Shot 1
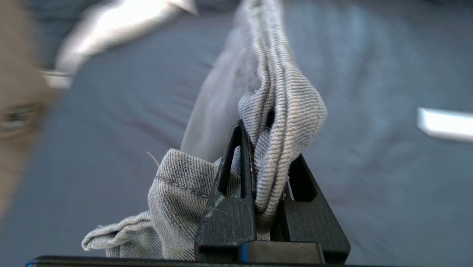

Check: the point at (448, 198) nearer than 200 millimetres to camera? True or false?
false
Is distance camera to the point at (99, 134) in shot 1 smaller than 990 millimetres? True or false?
true
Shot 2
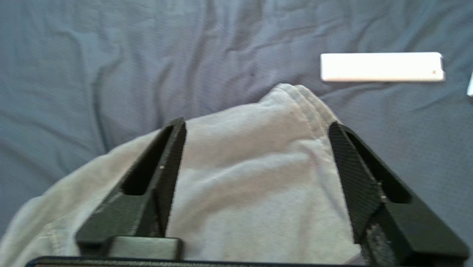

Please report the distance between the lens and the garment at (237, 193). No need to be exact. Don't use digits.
three hundred seventy-two millimetres
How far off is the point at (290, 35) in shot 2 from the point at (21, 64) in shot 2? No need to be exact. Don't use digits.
five hundred sixty-one millimetres
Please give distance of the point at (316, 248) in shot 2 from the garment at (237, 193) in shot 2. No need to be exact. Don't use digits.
one hundred forty millimetres
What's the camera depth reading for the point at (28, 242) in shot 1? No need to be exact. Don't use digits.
five hundred fifty millimetres
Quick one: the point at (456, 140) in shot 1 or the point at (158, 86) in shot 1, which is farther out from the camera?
the point at (158, 86) in shot 1
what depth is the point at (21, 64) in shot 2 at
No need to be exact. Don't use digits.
four hundred ninety-one millimetres
